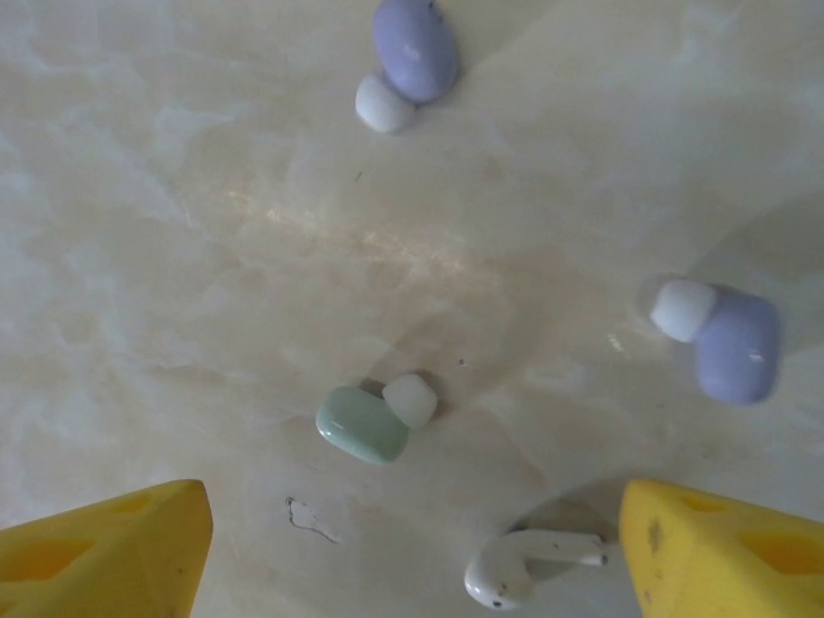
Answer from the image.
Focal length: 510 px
**Someone told to hand over the left one of the mint earbud @ (365, 425) and the white earbud @ (515, 573), as seen in this photo, gives the mint earbud @ (365, 425). Was that wrong?**
no

**Suppose the white earbud @ (515, 573) stays put and the mint earbud @ (365, 425) is blown toward it. Would the mint earbud @ (365, 425) drift to the right in the photo?**
yes

